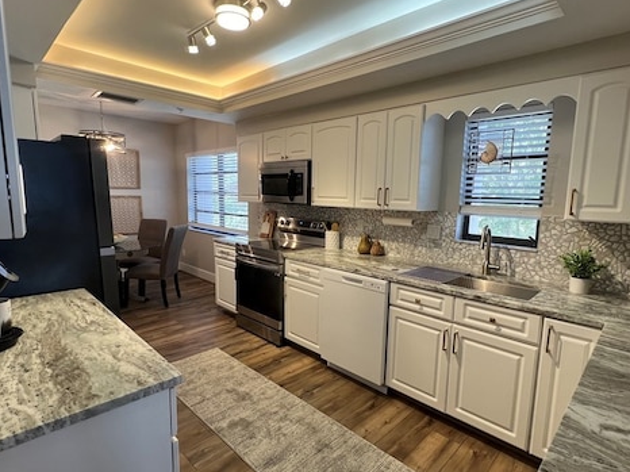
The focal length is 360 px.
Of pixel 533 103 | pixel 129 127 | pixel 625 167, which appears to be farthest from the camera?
pixel 129 127

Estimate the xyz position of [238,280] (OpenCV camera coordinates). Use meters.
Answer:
(-0.82, 0.49, 3.89)

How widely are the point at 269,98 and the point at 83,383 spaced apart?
2.88 meters

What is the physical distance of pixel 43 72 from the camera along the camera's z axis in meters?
2.98

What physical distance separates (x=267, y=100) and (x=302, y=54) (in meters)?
0.54

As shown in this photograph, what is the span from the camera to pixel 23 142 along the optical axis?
1866mm

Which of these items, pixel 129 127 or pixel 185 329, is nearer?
pixel 185 329

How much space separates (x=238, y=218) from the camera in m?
5.50

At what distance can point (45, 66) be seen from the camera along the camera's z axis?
9.65 feet

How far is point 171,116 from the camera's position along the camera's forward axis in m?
5.74

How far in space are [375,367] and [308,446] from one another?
787 mm

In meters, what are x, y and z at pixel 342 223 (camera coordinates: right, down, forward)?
(0.29, -0.12, 3.65)

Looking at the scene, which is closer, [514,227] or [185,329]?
[514,227]

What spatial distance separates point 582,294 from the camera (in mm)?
2063

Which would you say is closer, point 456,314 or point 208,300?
point 456,314

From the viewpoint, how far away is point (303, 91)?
306cm

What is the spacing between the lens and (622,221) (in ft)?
5.98

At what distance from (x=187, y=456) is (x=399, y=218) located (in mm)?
2303

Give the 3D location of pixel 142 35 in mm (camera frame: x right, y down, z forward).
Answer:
(-1321, -1538, 2840)

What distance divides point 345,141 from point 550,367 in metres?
2.29

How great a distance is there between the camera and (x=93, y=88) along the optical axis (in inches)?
127

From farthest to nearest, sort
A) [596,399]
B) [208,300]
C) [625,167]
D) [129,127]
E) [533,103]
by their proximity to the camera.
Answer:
[129,127]
[208,300]
[533,103]
[625,167]
[596,399]

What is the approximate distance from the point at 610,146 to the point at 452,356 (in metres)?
1.48
